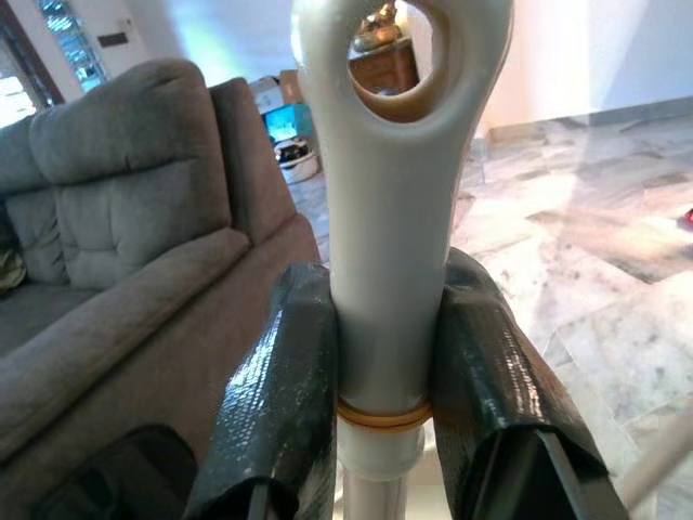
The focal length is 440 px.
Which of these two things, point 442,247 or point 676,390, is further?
point 676,390

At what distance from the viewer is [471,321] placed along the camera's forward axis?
2.83 inches

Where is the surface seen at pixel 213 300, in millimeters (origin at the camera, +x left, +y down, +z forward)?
(283, 89, 924)

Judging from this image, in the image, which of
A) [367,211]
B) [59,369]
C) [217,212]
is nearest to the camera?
[367,211]

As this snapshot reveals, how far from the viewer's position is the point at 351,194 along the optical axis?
0.068 meters

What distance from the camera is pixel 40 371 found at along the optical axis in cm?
77.2

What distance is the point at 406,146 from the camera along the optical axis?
60mm

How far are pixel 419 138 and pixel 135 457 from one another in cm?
90.5

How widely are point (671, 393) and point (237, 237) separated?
0.978 meters

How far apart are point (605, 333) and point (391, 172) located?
4.000 feet

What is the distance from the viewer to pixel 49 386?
2.501 feet

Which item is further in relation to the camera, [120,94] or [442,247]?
[120,94]

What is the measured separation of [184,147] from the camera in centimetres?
92.5

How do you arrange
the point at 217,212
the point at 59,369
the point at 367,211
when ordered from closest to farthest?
the point at 367,211
the point at 59,369
the point at 217,212

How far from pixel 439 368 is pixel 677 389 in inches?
42.76

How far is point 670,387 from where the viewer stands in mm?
914

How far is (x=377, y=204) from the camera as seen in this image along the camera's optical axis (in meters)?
0.066

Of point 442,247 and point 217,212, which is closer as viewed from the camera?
point 442,247

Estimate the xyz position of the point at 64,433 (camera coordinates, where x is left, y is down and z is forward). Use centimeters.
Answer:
(49.3, 30.5, 76.2)

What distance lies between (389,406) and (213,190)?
950 millimetres

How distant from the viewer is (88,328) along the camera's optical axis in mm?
809

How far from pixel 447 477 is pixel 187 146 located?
37.85 inches

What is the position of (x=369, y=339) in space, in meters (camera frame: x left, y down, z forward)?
(-0.004, 0.015, 0.079)
